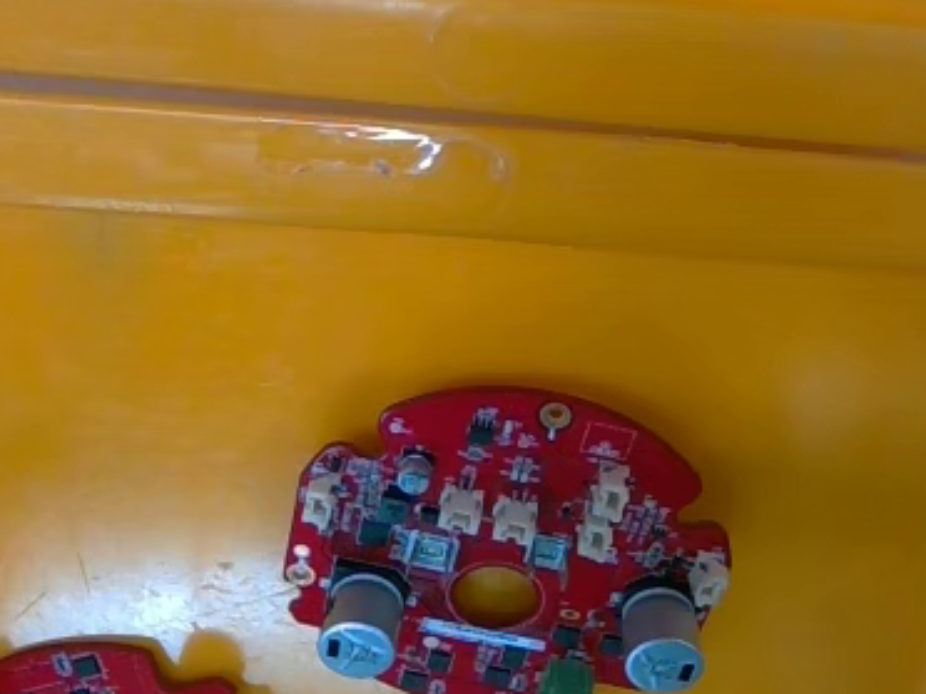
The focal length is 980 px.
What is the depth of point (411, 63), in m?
0.120
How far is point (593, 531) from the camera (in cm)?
19.9
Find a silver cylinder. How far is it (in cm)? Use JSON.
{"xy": [658, 638], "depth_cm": 19.6}
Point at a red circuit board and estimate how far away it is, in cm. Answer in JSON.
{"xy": [496, 448], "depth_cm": 19.3}
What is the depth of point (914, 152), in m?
0.123
